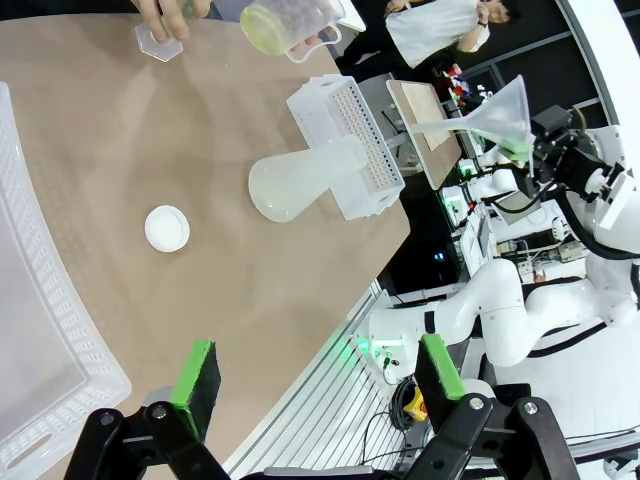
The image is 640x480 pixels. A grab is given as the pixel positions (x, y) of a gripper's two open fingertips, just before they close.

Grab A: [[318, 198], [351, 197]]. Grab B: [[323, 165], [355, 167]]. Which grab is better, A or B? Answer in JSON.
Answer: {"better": "B", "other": "slips"}

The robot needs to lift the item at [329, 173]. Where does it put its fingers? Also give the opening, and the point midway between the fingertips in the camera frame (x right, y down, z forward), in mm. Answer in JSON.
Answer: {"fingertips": [[337, 134], [343, 185]], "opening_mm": 86, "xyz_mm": [31, -121, 490]}

